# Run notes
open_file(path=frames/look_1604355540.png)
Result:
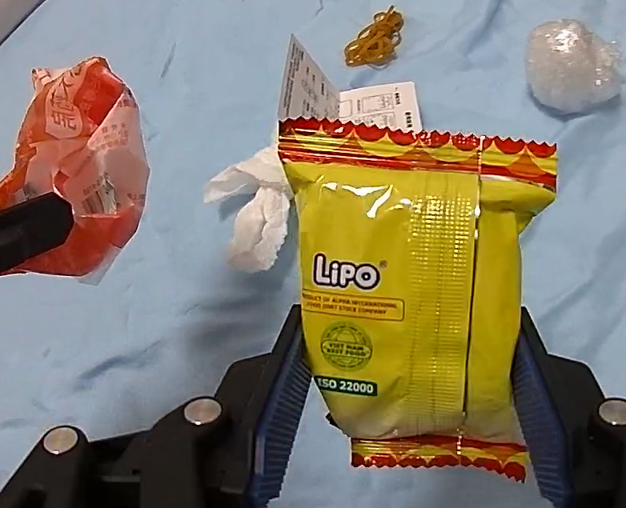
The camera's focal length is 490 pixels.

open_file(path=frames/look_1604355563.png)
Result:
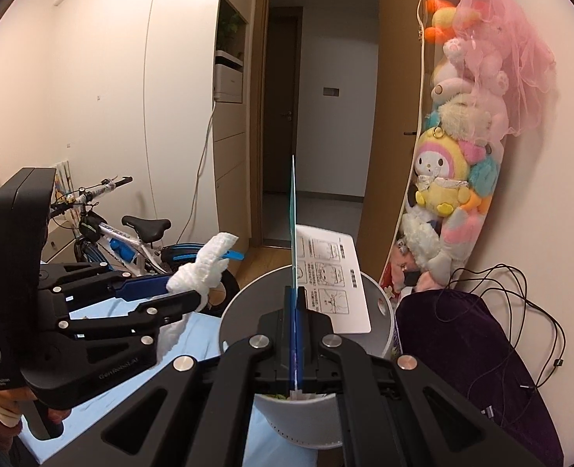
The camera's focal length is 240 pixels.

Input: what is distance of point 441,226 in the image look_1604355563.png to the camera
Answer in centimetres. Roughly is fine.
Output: Approx. 52 cm.
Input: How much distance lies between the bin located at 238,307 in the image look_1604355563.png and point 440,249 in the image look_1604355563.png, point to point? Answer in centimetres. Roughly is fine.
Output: Approx. 50 cm.
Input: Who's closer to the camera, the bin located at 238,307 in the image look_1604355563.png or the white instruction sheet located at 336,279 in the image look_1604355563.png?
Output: The white instruction sheet.
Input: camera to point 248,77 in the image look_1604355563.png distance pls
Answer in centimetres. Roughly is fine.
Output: Approx. 128 cm.
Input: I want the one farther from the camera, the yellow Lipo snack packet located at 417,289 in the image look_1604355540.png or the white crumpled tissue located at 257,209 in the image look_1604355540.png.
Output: The white crumpled tissue.
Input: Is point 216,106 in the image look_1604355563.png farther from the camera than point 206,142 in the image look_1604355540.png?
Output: Yes.
